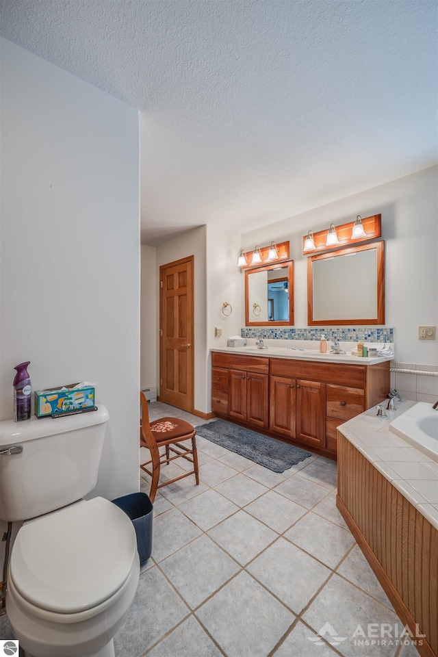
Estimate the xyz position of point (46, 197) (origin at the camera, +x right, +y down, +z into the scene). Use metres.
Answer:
(-0.83, -0.63, 1.35)

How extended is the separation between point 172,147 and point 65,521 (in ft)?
7.52

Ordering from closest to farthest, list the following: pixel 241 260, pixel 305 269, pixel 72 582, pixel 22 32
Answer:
1. pixel 72 582
2. pixel 22 32
3. pixel 305 269
4. pixel 241 260

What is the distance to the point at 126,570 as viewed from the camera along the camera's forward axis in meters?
0.86

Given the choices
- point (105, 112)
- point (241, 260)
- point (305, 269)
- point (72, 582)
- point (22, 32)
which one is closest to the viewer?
point (72, 582)

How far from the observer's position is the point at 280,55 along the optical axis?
4.47 ft

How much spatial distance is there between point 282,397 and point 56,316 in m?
2.06

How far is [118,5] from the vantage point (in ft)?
3.80

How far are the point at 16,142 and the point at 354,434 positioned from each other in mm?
2329

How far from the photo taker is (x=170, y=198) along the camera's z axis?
9.25ft

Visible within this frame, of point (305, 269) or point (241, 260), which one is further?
point (241, 260)

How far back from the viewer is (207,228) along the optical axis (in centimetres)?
346

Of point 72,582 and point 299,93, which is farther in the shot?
point 299,93

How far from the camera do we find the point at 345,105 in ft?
5.45

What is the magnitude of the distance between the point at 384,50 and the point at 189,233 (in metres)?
2.68

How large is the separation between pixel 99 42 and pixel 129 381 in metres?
1.67

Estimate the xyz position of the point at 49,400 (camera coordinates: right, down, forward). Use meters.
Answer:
(-0.76, 0.32, 1.25)

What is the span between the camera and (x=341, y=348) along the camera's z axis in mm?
2832

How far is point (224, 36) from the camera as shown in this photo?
50.3 inches

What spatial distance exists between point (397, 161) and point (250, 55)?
1.52 meters

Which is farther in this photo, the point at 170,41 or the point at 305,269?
the point at 305,269

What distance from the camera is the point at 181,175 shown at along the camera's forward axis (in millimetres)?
2416

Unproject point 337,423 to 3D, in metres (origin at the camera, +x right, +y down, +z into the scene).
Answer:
(0.97, 0.78, 2.31)
